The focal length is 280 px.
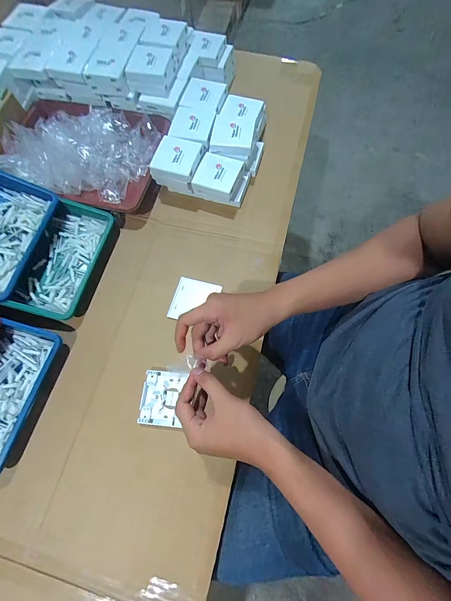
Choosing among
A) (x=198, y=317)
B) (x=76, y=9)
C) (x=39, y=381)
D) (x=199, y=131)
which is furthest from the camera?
(x=76, y=9)

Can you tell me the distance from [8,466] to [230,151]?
0.690 metres

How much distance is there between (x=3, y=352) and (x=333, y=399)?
554mm

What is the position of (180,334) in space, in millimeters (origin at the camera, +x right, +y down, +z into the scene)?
(-61, 46, 371)

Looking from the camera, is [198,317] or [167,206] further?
[167,206]

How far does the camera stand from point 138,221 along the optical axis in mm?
610

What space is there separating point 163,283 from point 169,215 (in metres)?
0.152

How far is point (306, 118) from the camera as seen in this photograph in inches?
39.40

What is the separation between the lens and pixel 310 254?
4.480ft

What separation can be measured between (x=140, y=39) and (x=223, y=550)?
97.7 centimetres

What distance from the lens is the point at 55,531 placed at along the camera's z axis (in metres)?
0.426

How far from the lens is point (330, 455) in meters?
0.347

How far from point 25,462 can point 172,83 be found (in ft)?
2.561

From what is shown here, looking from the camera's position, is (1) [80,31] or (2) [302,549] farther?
(1) [80,31]

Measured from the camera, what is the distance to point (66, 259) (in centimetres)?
55.8

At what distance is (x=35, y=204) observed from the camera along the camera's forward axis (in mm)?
547

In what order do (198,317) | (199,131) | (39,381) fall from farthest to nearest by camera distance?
(199,131) → (39,381) → (198,317)

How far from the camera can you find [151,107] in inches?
24.25

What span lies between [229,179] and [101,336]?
402mm

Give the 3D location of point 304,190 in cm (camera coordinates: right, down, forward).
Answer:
(38.6, -54.1, 135.8)

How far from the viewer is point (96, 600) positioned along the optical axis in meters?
0.392

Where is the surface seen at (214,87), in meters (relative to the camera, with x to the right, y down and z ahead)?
(-0.023, -0.464, 0.604)

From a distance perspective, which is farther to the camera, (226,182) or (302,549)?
(226,182)
